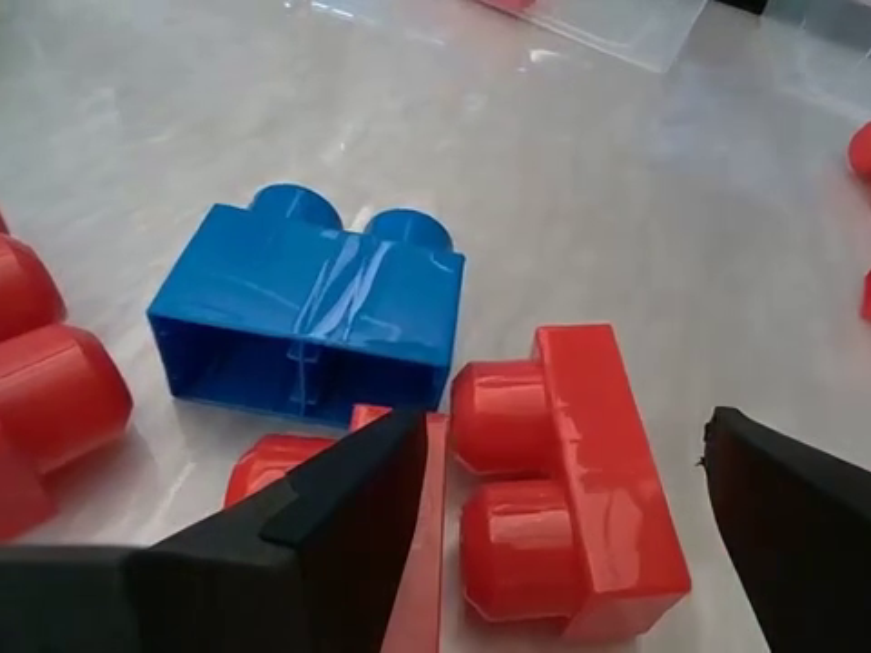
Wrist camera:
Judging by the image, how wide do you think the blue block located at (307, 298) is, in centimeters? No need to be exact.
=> 6 centimeters
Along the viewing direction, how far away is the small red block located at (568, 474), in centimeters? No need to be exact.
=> 11 centimeters
